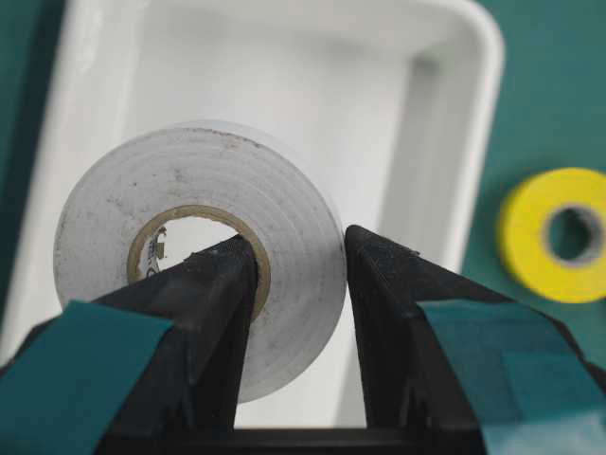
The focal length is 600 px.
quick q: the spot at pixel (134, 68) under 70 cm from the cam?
yes

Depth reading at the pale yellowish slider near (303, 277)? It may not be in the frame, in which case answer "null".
null

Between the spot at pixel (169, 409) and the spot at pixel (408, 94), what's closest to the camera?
the spot at pixel (169, 409)

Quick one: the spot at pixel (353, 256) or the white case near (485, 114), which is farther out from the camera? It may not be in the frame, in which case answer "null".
the white case near (485, 114)

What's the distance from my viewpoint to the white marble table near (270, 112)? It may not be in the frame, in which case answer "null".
null

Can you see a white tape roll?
yes

